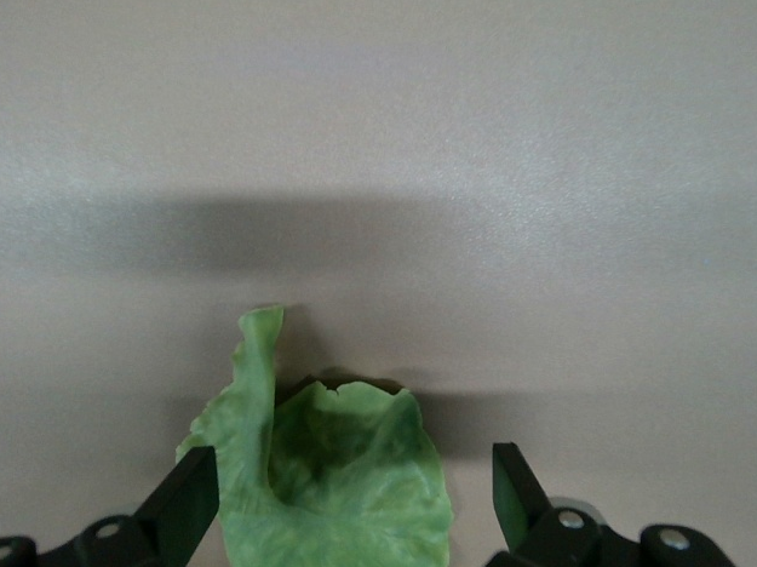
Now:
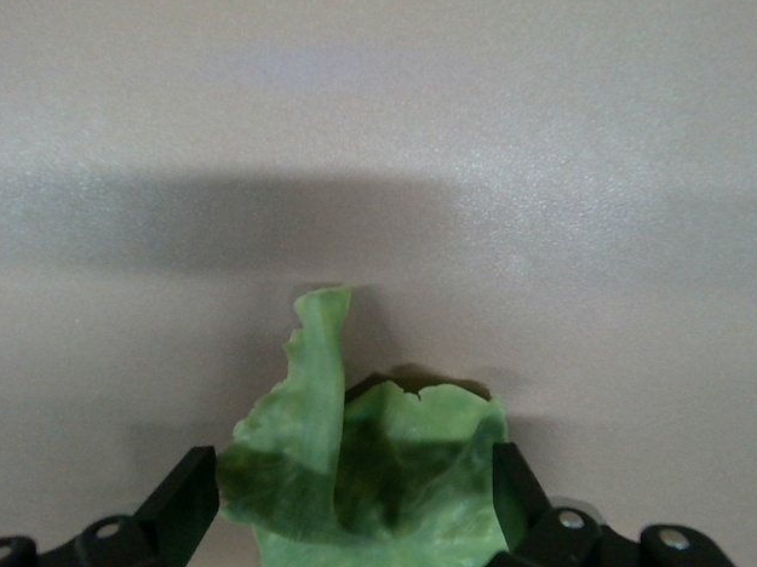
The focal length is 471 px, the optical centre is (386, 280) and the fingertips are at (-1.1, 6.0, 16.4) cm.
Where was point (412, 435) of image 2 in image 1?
[335, 425]
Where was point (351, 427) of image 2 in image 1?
[289, 420]
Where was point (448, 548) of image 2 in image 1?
[374, 519]
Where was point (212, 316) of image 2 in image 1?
[178, 323]
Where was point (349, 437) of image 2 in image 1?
[287, 428]
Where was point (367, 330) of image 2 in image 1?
[302, 339]
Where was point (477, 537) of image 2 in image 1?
[399, 509]
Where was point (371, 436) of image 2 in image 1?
[304, 427]
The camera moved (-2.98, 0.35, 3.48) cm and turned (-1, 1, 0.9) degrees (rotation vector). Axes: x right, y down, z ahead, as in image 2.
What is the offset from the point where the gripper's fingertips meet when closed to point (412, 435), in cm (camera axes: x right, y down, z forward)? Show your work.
Same point in image 1: (335, 425)
Lens distortion: small
Corrected for the turn = (335, 425) rotated by (1, -1, -0.9) degrees = (329, 417)
Shift in x = 329 - 412 = -83 px
Pixels from centre = 329 - 386 = -57 px
Depth = (focal length × move right - pixels from centre × move ahead) / shift = (471 × (-2.98) - (-57) × 3.48) / (-83) = (-1403.58 - (-198.36)) / (-83) = -1205.22 / (-83) = 14.5 cm
Right of the camera = (x - centre x) × depth / focal length = (412 - 386) × 14.5 / 471 = 0.8 cm
Down from the camera = (y - centre y) × depth / focal length = (435 - 280) × 14.5 / 471 = 4.8 cm
From the fingertips = (right, down, depth) - fingertips = (0.8, 4.8, 14.5) - (-1.1, 6.0, 16.4) = (1.9, -1.2, -1.9) cm
Between the fingers? maybe
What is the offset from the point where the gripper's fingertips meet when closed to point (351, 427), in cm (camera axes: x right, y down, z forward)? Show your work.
Same point in image 1: (289, 420)
Lens distortion: small
Corrected for the turn = (289, 420) rotated by (1, -1, -0.9) degrees = (283, 413)
Shift in x = 283 - 351 = -68 px
Pixels from centre = 283 - 386 = -103 px
Depth = (focal length × move right - pixels from centre × move ahead) / shift = (471 × (-2.98) - (-103) × 3.48) / (-68) = (-1403.58 - (-358.44)) / (-68) = -1045.14 / (-68) = 15.4 cm
Right of the camera = (x - centre x) × depth / focal length = (351 - 386) × 15.4 / 471 = -1.1 cm
Down from the camera = (y - centre y) × depth / focal length = (427 - 280) × 15.4 / 471 = 4.8 cm
From the fingertips = (right, down, depth) - fingertips = (-1.1, 4.8, 15.4) - (-1.1, 6.0, 16.4) = (0.0, -1.2, -1.0) cm
Between the fingers? maybe
